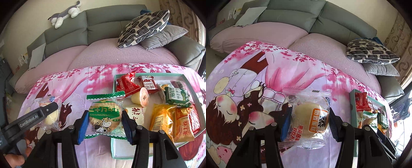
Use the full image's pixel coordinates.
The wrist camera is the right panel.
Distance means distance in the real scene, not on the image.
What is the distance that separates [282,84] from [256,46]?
0.799ft

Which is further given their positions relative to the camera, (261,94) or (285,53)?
(285,53)

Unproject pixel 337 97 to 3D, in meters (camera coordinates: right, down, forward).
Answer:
(0.091, 0.027, 0.242)

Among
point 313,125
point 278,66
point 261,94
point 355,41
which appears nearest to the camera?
point 313,125

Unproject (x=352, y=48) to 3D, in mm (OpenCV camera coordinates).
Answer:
(301, -274, 433)

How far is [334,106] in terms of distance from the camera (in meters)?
0.219

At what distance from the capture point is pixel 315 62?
306 millimetres

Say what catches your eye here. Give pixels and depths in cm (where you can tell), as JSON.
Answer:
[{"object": "pink cartoon cloth", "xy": [257, 80], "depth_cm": 17.8}, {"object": "clear-wrapped steamed cake", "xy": [309, 119]}]

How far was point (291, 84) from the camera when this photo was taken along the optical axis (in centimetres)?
21.5

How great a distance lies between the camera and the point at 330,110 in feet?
0.348

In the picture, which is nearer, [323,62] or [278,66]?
[278,66]

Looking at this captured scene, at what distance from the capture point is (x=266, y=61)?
224mm

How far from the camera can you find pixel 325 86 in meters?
0.251

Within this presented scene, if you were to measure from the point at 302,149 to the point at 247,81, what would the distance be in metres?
0.214

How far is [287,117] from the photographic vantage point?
91 millimetres

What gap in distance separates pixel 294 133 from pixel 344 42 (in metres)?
0.916

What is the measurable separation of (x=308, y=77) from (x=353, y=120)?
0.195m

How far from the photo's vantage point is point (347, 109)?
0.748ft
